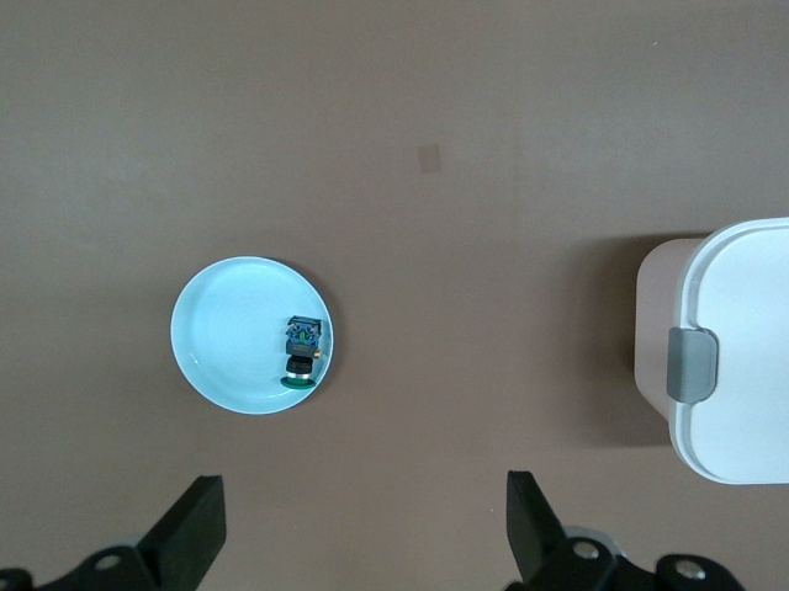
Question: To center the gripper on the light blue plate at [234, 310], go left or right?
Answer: left

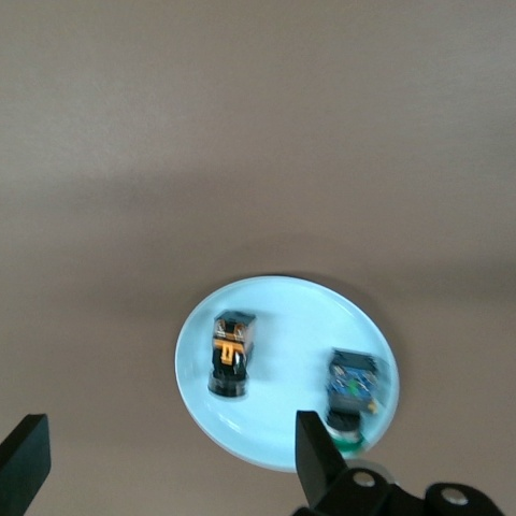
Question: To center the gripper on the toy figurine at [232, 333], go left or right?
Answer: right

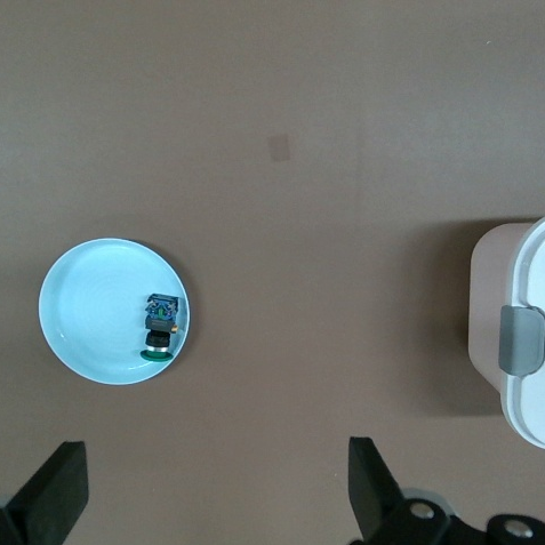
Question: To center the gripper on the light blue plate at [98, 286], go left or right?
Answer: left

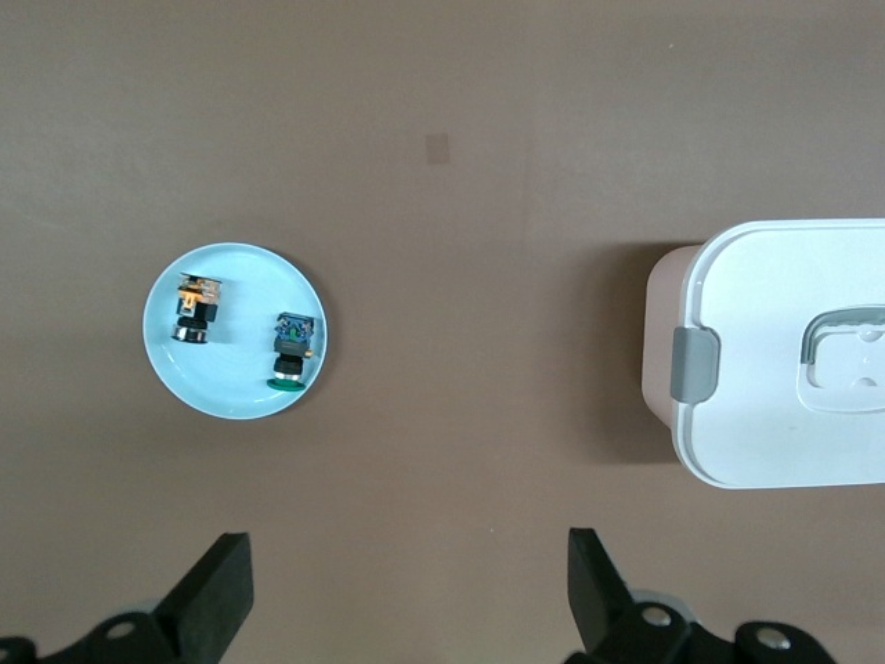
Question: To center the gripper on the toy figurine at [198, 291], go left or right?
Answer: left

